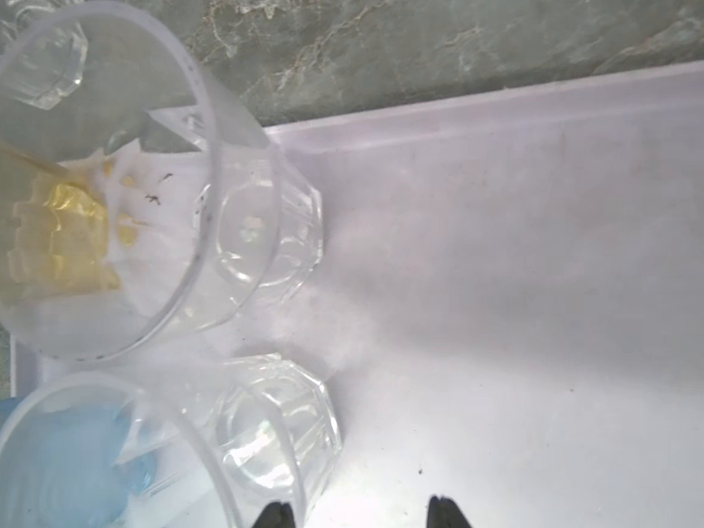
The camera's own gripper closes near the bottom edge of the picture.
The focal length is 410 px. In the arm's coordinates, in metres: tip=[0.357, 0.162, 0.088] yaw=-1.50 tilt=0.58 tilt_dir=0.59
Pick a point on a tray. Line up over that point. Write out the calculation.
Tray: pixel (619, 318)
Where the gripper would land: (411, 424)
Gap right in the picture ≈ 0.076 m
Gap up in the picture ≈ 0.041 m
Picture right, in the arm's axes = (cos(yaw), sin(yaw)) = (cos(-1.50), sin(-1.50)) = (0.071, -0.997)
Picture up, in the arm's axes = (-sin(yaw), cos(yaw)) = (0.997, 0.071)
Move = gap right × picture right + gap up × picture up = 0.076 × (0.071, -0.997) + 0.041 × (0.997, 0.071) = (0.046, -0.073) m
New position = tip + move = (0.357, 0.162) + (0.046, -0.073) = (0.403, 0.089) m
Length of the move = √(0.046² + (-0.073)²) = 0.086 m
Already lined up (within 0.02 m)? 0.086 ≥ 0.02, so no
